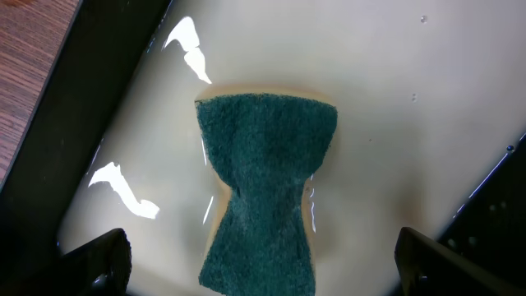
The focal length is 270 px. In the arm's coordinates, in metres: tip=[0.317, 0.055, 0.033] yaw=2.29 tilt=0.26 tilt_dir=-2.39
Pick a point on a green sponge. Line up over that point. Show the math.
Green sponge: at (267, 131)
Going straight down, the gripper lands at: (261, 218)
Offset right in the picture ≈ 0.002 m
Offset up in the picture ≈ 0.038 m
Picture right, in the arm's axes = (cos(yaw), sin(yaw)) = (cos(2.29), sin(2.29)) = (-0.659, 0.752)
Picture up, in the arm's axes = (-sin(yaw), cos(yaw)) = (-0.752, -0.659)
Move = offset right · picture right + offset up · picture up = 0.002 · (-0.659, 0.752) + 0.038 · (-0.752, -0.659) = (-0.030, -0.024) m
New position = tip + move = (0.317, 0.055) + (-0.030, -0.024) = (0.287, 0.031) m
Length of the move = √((-0.030)² + (-0.024)²) = 0.038 m
Lined up to begin with (within 0.02 m)? 0.038 ≥ 0.02, so no
